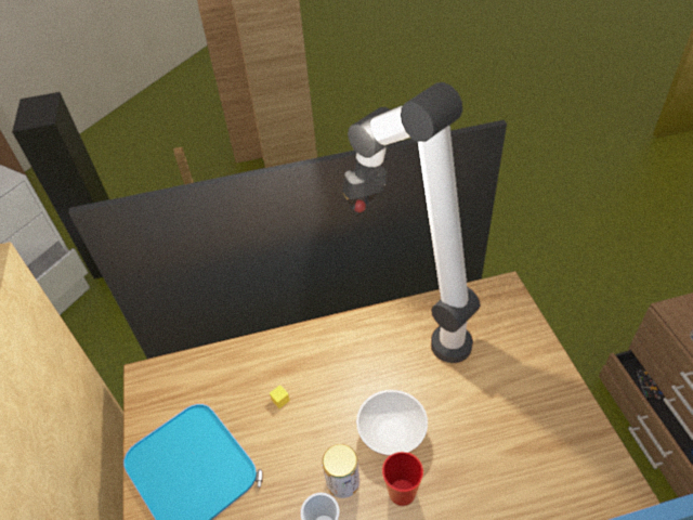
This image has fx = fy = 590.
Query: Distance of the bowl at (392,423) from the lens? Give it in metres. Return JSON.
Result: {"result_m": 1.38}
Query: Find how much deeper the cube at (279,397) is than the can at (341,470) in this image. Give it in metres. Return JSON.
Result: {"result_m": 0.21}
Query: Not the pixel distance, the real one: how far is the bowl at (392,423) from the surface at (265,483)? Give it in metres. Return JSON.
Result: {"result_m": 0.32}
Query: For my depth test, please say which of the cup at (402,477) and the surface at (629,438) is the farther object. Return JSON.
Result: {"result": "surface at (629,438)"}
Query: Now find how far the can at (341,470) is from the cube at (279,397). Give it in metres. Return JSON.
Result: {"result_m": 0.28}
